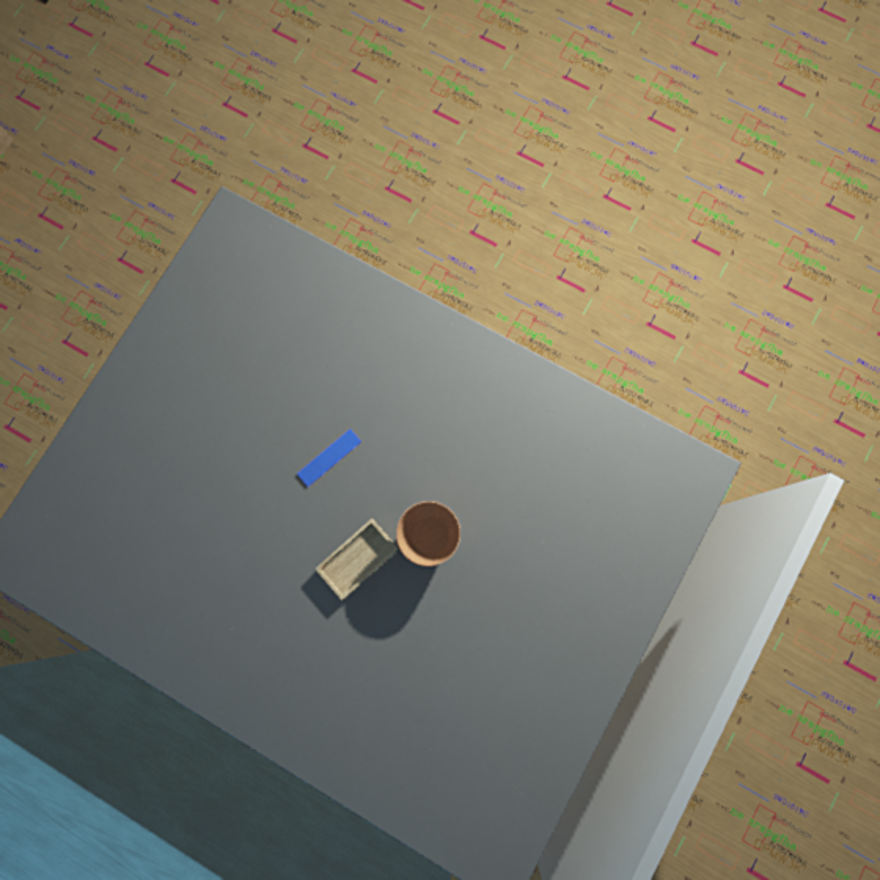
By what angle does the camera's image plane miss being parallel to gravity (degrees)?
79

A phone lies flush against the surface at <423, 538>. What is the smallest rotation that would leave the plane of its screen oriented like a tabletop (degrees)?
1

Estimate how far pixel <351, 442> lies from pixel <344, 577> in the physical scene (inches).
8.0

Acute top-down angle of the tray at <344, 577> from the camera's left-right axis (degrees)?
42

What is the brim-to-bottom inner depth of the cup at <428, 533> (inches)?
2.4

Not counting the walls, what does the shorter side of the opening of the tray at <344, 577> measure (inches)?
2.1

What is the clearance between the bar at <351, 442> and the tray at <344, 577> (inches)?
4.0

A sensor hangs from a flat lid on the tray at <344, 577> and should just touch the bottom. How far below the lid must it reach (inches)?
0.6

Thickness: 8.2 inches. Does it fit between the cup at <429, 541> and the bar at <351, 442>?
No.

